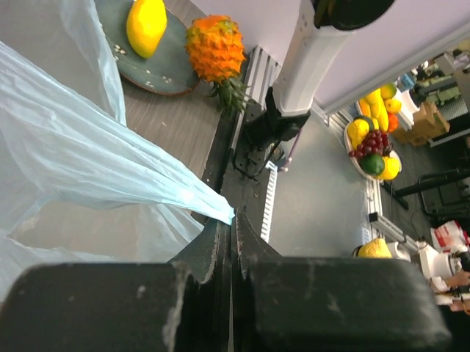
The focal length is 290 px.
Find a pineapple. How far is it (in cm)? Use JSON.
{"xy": [214, 47], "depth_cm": 47.0}
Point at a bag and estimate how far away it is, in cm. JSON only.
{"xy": [56, 69], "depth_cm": 39.9}
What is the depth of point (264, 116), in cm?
55.9
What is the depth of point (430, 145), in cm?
442.8
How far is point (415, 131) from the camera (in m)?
4.09
